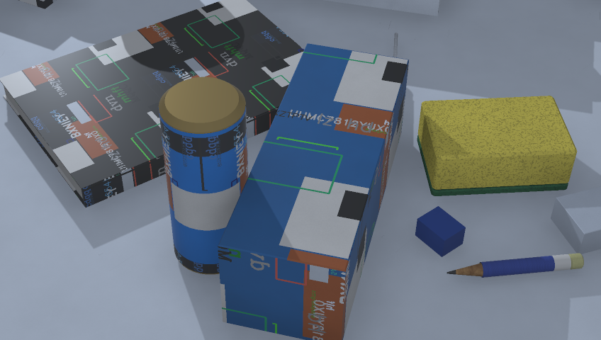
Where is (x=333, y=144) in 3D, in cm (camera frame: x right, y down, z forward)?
(2.2, -1.7, 65.1)

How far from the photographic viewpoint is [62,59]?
0.812 metres

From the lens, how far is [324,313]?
59.9 centimetres

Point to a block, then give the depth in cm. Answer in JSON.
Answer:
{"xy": [440, 231], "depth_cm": 67.2}

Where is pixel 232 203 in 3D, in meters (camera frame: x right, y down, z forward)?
(-0.044, 0.022, 0.620)

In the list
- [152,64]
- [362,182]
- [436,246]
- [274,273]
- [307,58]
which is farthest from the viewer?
[152,64]

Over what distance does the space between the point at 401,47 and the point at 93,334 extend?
39.0 centimetres

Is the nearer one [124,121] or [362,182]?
[362,182]

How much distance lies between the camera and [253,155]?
75.3 cm

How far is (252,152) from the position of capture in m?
0.756

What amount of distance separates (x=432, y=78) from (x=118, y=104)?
0.265 meters

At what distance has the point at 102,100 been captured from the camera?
30.38 inches

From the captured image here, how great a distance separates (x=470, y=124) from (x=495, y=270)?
0.121 m

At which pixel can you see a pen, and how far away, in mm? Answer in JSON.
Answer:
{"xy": [522, 265], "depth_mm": 659}

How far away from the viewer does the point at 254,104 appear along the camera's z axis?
0.770m

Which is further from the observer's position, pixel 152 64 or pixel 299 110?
pixel 152 64

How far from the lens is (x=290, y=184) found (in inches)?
24.49

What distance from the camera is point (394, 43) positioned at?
2.805ft

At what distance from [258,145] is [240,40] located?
0.120 metres
